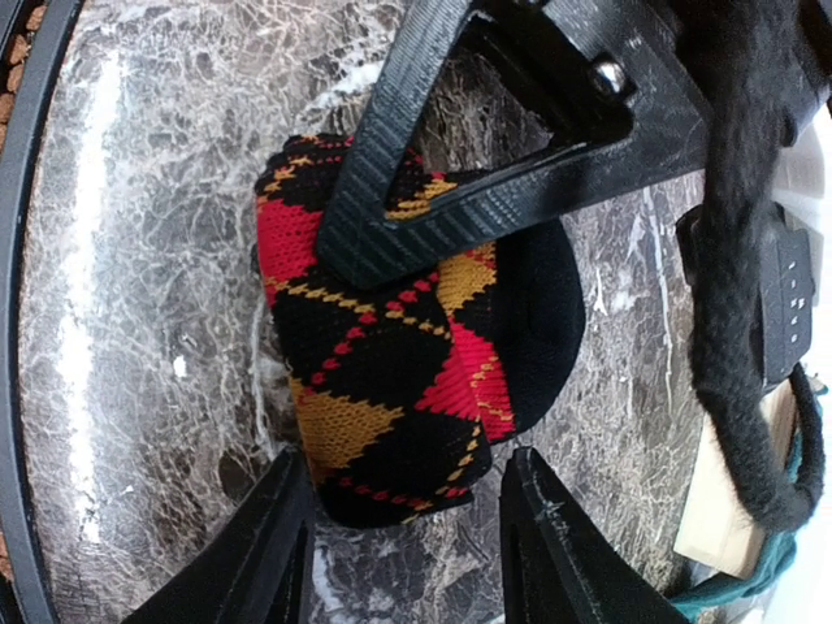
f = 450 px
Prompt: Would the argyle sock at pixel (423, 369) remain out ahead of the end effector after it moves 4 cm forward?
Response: Nope

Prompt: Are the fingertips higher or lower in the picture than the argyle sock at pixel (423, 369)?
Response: Lower

